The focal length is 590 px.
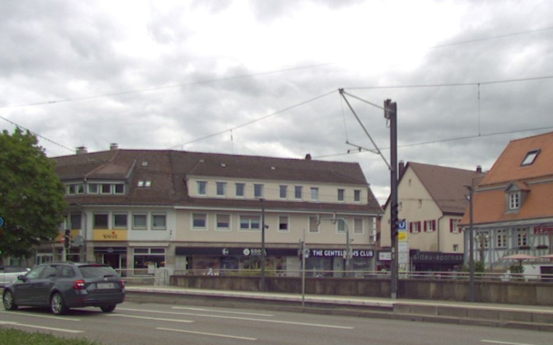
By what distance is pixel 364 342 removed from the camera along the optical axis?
1141 cm

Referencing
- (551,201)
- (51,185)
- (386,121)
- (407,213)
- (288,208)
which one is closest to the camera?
(386,121)

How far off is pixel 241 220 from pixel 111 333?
41.2 metres

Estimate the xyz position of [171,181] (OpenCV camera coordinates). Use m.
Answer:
(-9.64, 0.90, 55.59)

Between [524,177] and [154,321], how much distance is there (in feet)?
112

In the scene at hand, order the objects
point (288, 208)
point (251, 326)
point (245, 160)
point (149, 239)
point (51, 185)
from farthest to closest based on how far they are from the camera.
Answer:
point (245, 160) → point (288, 208) → point (149, 239) → point (51, 185) → point (251, 326)

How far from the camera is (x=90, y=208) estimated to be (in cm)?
5123

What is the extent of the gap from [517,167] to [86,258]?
3611cm

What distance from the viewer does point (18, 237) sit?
4552 cm

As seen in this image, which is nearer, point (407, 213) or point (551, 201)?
point (551, 201)

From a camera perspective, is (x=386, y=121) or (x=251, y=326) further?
(x=386, y=121)

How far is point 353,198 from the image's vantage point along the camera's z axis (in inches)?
2285

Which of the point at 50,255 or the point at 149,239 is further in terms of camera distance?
the point at 50,255

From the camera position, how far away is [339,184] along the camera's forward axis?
194ft

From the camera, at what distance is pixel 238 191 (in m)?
54.8

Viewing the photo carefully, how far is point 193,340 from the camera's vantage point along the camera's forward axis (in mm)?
11417

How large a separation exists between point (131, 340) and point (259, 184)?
143 feet

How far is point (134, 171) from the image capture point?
55655 mm

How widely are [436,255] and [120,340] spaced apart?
181 feet

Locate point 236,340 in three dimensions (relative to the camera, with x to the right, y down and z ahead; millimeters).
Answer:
(-805, 3271, 11660)

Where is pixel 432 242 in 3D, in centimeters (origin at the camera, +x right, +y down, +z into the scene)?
(1701, 741, 6312)

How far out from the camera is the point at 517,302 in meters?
19.4

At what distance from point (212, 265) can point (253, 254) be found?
3893 mm
